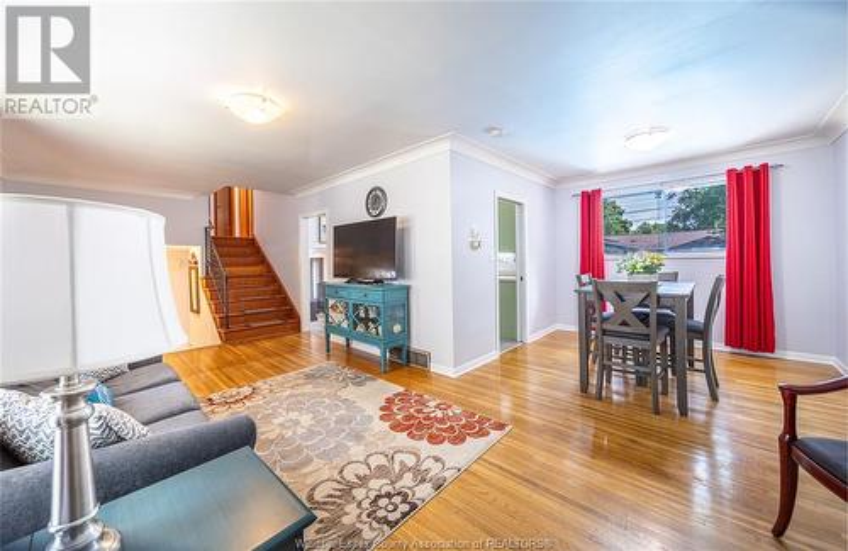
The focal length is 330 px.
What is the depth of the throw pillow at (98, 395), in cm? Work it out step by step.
Opposite edges: (85, 398), (113, 398)
True size ≈ 13.2 cm
Size in pixels = 113 − 85 = 28 px
Depth = focal length × true size ÷ size in pixels = 330 × 13.2 ÷ 28 = 155.6 cm
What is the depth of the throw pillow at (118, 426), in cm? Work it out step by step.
Opposite edges: (89, 430), (148, 431)
True size ≈ 20.0 cm
Size in pixels = √((148 − 89)² + (431 − 430)²) = 59 px
Depth = focal length × true size ÷ size in pixels = 330 × 20.0 ÷ 59 = 111.9 cm
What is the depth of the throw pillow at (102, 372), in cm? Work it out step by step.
Opposite edges: (83, 377), (129, 369)
True size ≈ 30.3 cm
Size in pixels = √((129 − 83)² + (377 − 369)²) = 47 px
Depth = focal length × true size ÷ size in pixels = 330 × 30.3 ÷ 47 = 212.7 cm
